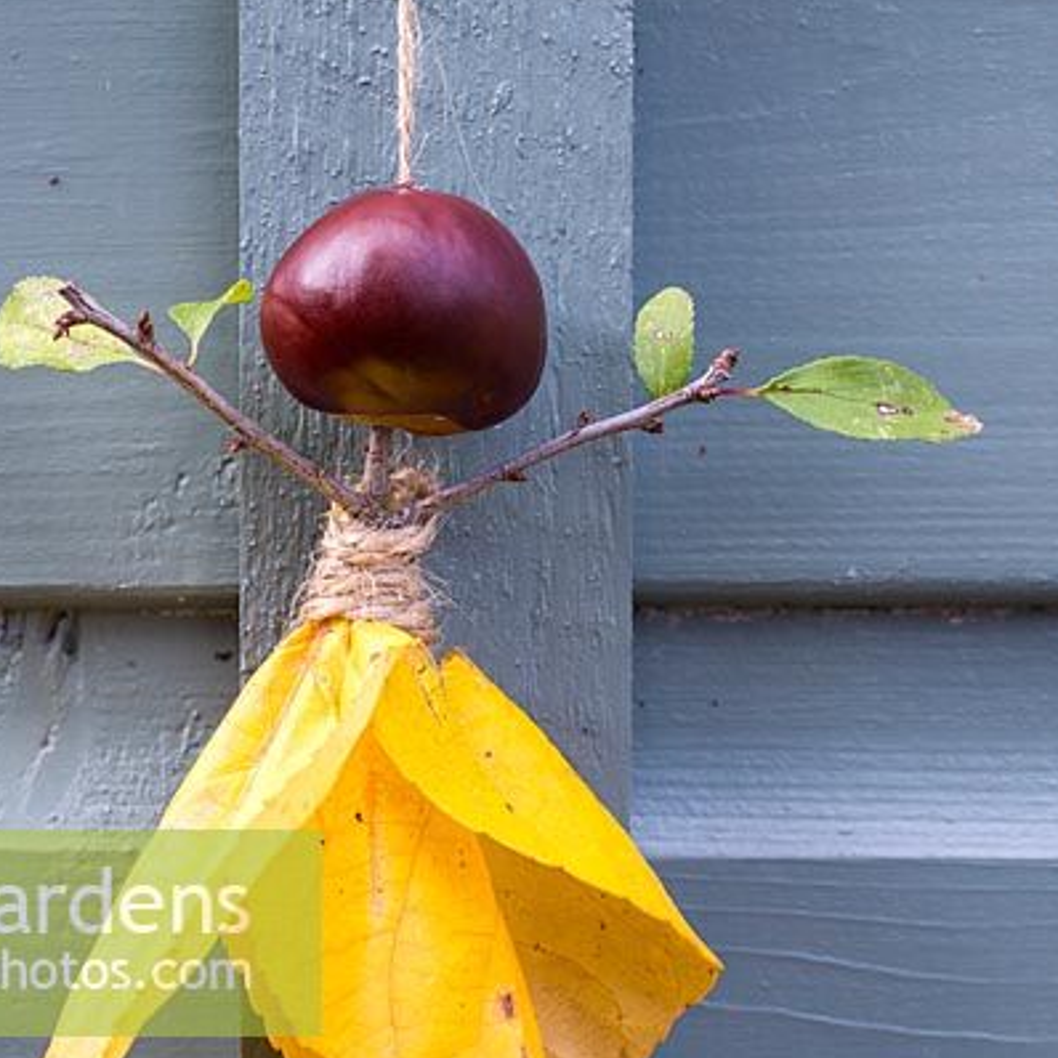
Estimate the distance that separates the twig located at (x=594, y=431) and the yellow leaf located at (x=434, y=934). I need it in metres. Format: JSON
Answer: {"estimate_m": 0.061}
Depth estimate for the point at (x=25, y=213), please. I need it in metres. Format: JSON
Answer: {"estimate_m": 0.301}
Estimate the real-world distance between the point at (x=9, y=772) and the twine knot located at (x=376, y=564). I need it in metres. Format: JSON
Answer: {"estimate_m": 0.067}
